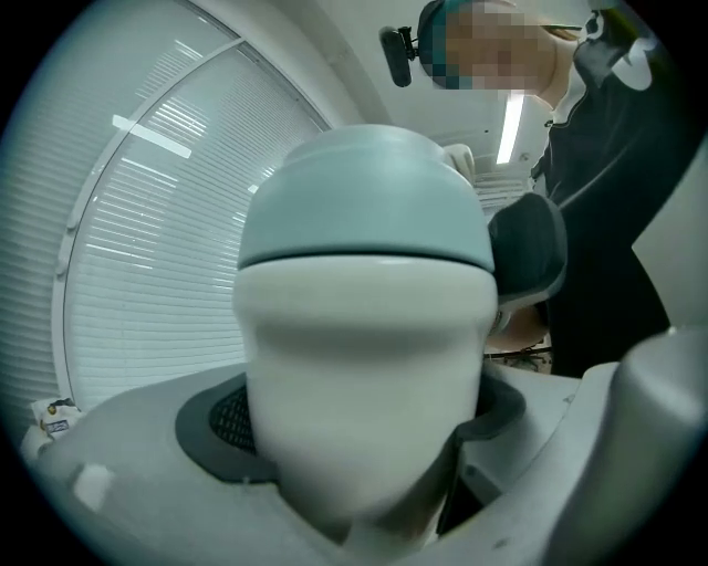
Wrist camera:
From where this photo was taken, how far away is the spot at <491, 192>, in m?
About 2.100 m
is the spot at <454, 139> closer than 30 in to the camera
Nope
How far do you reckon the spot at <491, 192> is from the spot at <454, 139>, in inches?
About 42.0 in
